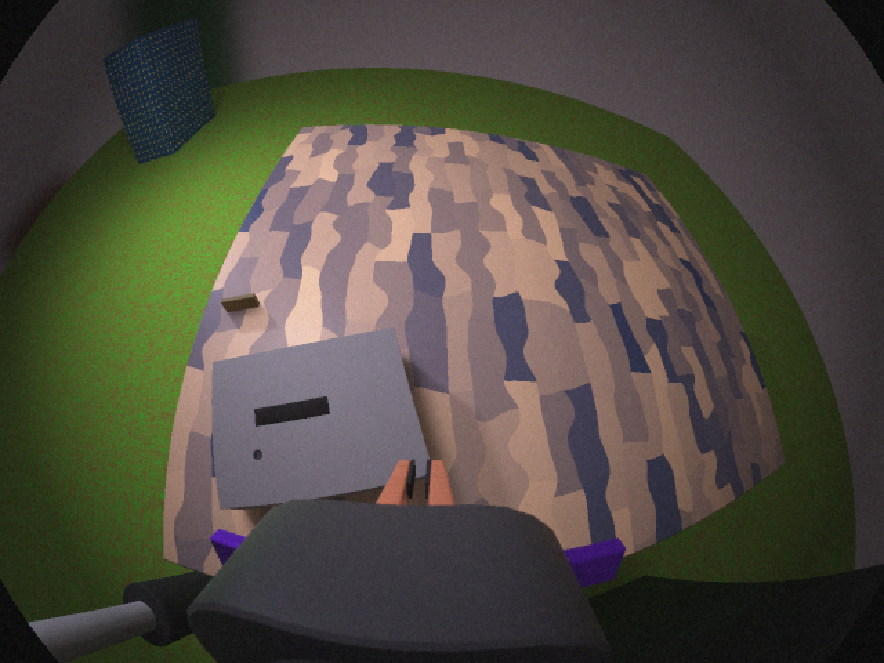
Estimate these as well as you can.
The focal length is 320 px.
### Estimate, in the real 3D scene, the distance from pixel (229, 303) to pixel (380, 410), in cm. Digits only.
27

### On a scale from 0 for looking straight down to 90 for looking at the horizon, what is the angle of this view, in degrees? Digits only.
32

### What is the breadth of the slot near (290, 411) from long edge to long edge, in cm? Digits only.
2

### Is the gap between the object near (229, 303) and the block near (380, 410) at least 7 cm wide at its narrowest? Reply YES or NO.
YES.

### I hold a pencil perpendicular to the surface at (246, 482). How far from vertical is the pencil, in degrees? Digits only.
0

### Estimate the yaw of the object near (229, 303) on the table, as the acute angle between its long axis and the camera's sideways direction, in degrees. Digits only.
13

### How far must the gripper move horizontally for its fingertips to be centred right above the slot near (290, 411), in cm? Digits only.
14

